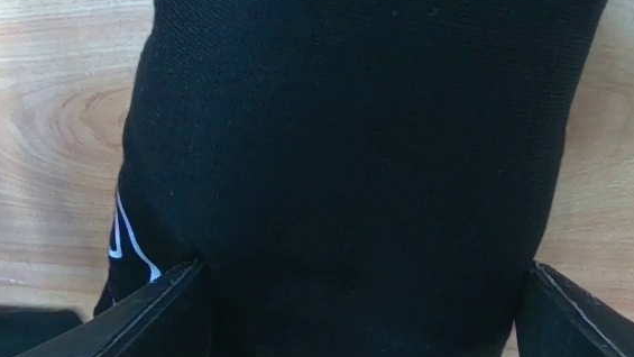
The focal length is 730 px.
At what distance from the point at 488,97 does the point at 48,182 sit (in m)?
0.146

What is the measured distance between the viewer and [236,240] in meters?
0.139

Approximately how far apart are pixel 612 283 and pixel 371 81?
85 mm

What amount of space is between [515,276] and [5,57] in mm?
159

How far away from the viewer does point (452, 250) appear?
13.3cm

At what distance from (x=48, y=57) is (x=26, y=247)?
0.062 meters

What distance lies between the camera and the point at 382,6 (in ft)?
0.400

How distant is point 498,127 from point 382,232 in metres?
0.029

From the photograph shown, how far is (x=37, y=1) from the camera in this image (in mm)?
206

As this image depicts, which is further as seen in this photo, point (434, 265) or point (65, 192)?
point (65, 192)

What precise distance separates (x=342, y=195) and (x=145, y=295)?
0.038m

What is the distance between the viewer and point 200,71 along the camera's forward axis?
0.441ft

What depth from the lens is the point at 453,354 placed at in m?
0.140

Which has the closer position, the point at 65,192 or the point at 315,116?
the point at 315,116

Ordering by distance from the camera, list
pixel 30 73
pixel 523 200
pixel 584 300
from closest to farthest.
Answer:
pixel 584 300 → pixel 523 200 → pixel 30 73

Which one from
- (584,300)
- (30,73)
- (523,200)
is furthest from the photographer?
(30,73)

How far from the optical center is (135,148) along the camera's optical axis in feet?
0.487

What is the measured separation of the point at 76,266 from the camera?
226mm

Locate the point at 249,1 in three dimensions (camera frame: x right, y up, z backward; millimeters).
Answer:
(-11, 30, -127)

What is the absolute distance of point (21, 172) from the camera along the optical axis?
0.223 metres

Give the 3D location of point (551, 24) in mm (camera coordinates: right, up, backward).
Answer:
(41, 27, -125)

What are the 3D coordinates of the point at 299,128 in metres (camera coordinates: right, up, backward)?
(-0.003, 0.009, -0.130)

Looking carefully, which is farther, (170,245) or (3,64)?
(3,64)
